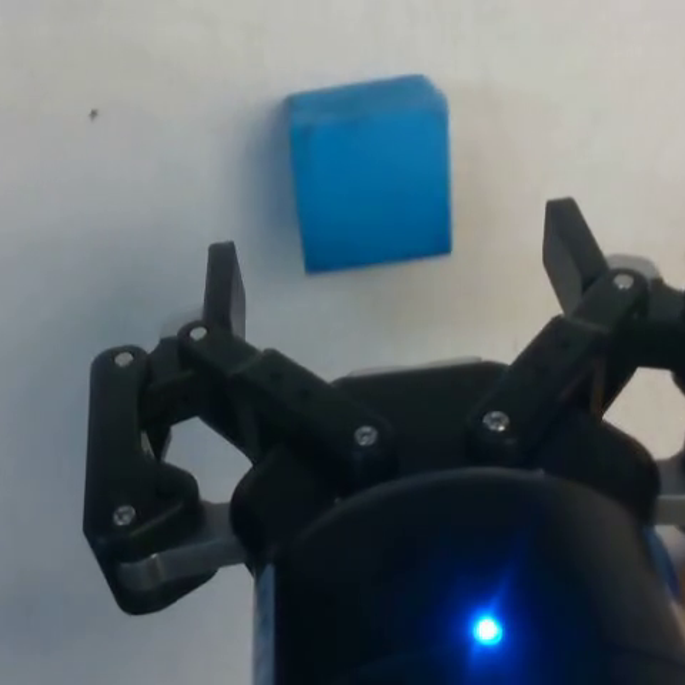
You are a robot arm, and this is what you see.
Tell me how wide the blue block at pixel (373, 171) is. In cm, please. I'd estimate 5.0 cm.
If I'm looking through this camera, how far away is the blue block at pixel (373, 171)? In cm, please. Looks like 27.5 cm.
